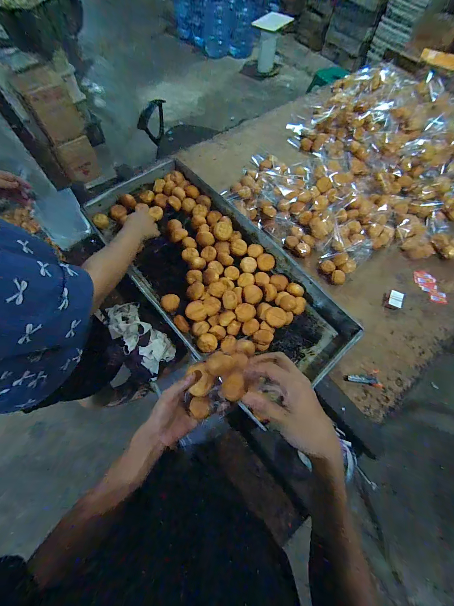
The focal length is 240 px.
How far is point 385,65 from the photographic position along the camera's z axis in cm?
123.9

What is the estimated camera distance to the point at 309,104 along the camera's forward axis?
1232 millimetres

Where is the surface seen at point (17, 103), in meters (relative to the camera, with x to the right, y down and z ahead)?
(-1.285, -1.223, 1.501)

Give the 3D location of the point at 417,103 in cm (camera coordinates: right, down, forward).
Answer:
(87.8, -91.6, 112.6)

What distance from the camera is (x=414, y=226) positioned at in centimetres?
90.9

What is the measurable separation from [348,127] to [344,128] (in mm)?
19

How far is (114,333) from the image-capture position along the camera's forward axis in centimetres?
64.0

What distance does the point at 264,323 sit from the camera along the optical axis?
672mm

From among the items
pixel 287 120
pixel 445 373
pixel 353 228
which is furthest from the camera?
pixel 445 373

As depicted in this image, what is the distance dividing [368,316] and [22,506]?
1.711 m

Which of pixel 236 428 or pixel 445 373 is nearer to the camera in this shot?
pixel 236 428

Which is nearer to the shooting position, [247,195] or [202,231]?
[202,231]

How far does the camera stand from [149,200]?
2.662 ft

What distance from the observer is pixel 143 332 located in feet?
2.029

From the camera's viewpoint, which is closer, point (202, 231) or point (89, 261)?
point (89, 261)

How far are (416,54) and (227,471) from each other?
2.327 metres

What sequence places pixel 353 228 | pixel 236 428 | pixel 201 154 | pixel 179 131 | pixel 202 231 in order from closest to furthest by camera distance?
pixel 236 428, pixel 202 231, pixel 353 228, pixel 201 154, pixel 179 131

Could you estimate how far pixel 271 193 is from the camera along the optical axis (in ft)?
2.974

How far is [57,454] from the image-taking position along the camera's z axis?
1286 millimetres

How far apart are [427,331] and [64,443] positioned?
5.712ft

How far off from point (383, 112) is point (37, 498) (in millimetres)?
2348

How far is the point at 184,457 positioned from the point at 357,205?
95.8cm

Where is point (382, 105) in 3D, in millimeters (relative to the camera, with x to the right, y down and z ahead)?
(653, -829, 1028)
